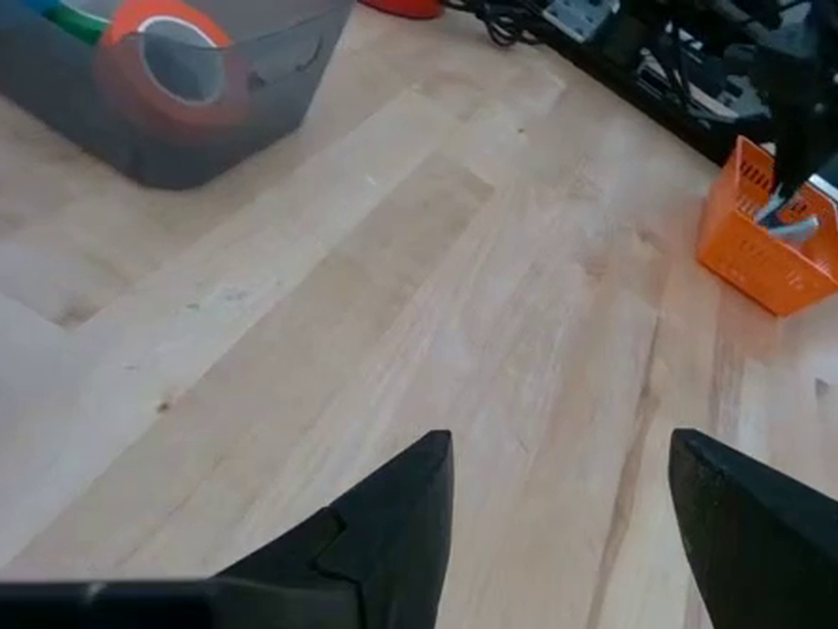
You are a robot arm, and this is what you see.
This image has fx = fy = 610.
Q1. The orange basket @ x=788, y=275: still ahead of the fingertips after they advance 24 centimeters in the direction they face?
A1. yes

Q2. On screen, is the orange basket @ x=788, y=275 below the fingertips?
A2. no

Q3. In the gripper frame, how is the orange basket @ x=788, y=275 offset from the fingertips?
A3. 8.1 inches to the right, 2.1 inches down and 14.0 inches forward

